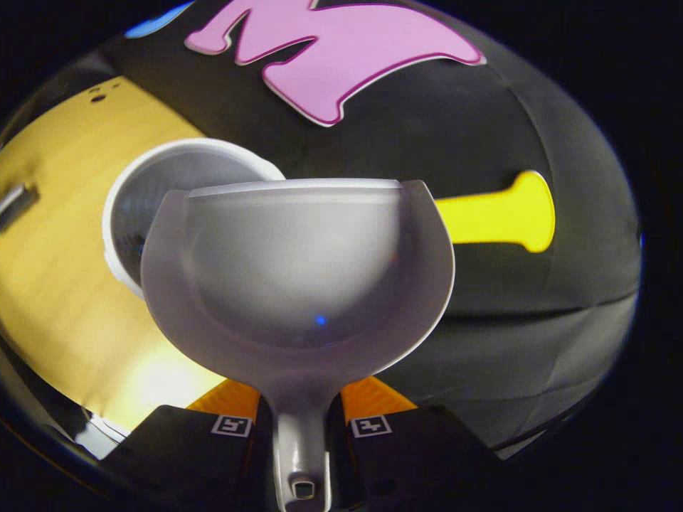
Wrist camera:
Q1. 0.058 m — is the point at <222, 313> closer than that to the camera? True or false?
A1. False

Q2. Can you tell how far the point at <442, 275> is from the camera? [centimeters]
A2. 14.3 cm

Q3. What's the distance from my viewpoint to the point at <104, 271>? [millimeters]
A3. 230 mm

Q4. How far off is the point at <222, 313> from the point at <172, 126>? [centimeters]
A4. 62.5 cm

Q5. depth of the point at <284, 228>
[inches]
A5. 6.4 in

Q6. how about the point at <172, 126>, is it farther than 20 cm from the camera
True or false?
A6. True

